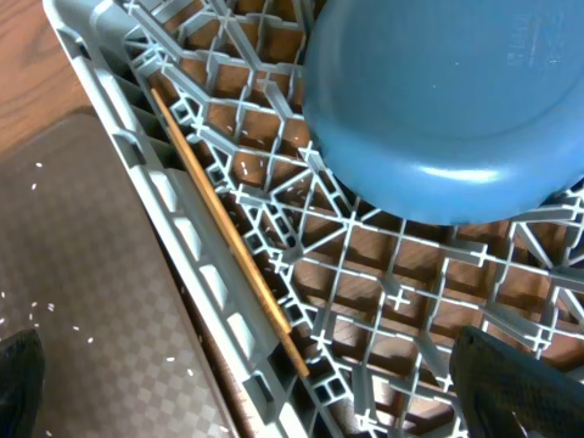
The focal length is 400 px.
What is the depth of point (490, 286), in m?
0.289
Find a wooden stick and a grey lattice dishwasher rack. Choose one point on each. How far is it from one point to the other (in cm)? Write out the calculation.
Wooden stick: pixel (220, 214), depth ~ 32.9 cm
Grey lattice dishwasher rack: pixel (121, 46), depth ~ 35.9 cm
Offset in the image plane ~ 18.0 cm
Depth offset = 35.9 - 32.9 = 3.0 cm
Distance = sqrt(offset in the image plane**2 + depth offset**2) = sqrt(18.0**2 + 3.0**2) = 18.2 cm
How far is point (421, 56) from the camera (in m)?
0.224
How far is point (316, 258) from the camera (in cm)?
32.9
